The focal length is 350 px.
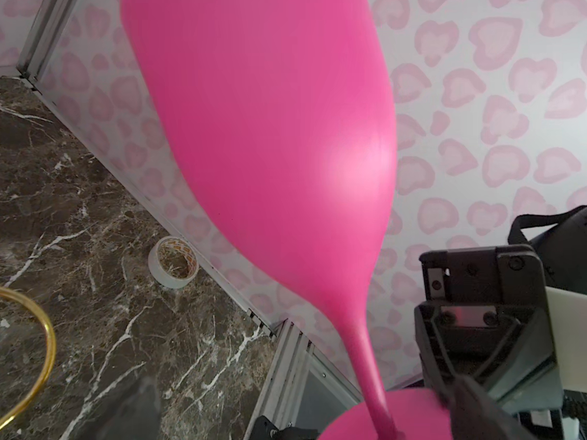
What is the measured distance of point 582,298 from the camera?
6.86 inches

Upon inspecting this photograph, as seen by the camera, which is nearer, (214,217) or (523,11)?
(214,217)

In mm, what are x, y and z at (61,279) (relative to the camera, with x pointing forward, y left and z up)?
(520, 336, -79)

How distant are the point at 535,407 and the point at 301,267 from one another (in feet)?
0.449

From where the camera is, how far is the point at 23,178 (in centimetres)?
55.7

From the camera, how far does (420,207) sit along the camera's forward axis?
64.3 cm

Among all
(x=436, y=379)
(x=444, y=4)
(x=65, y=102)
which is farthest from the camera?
(x=65, y=102)

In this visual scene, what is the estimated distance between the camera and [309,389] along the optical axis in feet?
2.455

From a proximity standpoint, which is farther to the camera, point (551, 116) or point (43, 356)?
point (551, 116)

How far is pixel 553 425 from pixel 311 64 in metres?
0.226

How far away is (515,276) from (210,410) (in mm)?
525

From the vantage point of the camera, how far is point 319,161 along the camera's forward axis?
9.6 centimetres

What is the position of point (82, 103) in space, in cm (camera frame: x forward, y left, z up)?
(72.2, 43.9, 22.8)

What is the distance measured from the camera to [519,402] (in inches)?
6.08

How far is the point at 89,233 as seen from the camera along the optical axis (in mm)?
586

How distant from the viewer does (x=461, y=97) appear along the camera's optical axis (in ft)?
1.807

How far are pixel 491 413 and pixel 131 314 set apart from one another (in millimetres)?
580

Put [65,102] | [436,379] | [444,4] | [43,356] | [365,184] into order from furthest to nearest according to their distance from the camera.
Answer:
[65,102], [444,4], [43,356], [436,379], [365,184]

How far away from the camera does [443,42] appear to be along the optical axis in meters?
0.525

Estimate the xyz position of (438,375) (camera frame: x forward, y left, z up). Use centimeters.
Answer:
(16.1, -6.6, -6.6)

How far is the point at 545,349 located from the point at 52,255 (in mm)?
596

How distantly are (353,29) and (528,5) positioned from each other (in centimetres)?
55.7

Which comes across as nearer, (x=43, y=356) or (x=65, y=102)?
(x=43, y=356)
